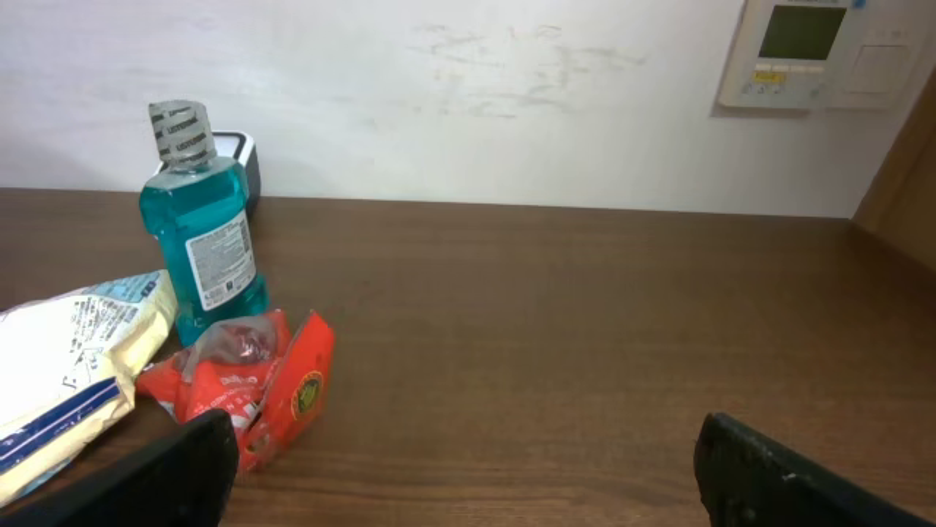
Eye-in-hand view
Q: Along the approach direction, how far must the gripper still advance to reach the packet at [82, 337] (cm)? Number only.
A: 16.4
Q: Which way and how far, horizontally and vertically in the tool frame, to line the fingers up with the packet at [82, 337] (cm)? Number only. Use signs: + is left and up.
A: (23.0, -8.7)
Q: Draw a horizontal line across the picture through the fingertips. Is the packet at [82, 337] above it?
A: yes
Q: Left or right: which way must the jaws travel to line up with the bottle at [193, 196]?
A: left
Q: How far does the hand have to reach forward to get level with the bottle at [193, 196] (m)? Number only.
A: 0.216
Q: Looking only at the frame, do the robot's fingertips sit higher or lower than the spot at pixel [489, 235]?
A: lower
